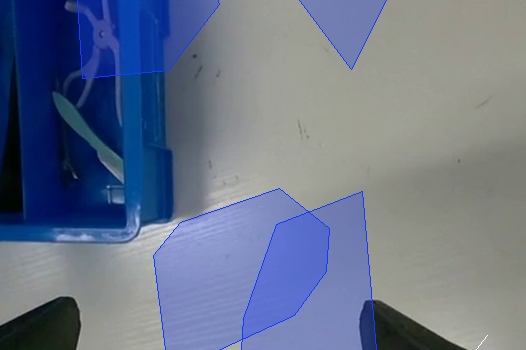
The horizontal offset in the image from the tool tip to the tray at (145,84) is 49 mm left.
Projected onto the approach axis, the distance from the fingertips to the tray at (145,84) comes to 176 mm.
